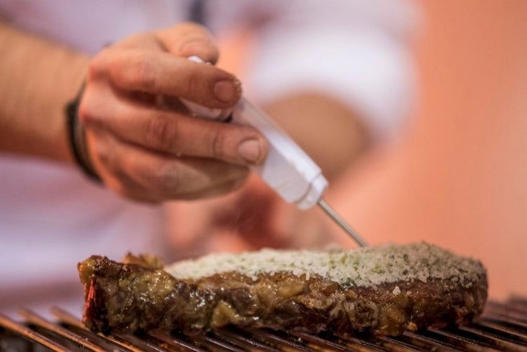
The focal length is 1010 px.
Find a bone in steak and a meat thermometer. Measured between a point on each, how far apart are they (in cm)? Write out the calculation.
Bone in steak: pixel (286, 292), depth ≈ 49.3 cm
Meat thermometer: pixel (279, 160), depth ≈ 53.3 cm
Gap in the image plane ≈ 6.5 cm
Depth gap = 53.3 - 49.3 = 4.0 cm
Straight-line distance = √(gap in the image plane² + depth gap²) = √(6.5² + 4.0²) = 7.6 cm
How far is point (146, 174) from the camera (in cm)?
56.5
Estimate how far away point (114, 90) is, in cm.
56.1
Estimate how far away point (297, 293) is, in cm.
49.3
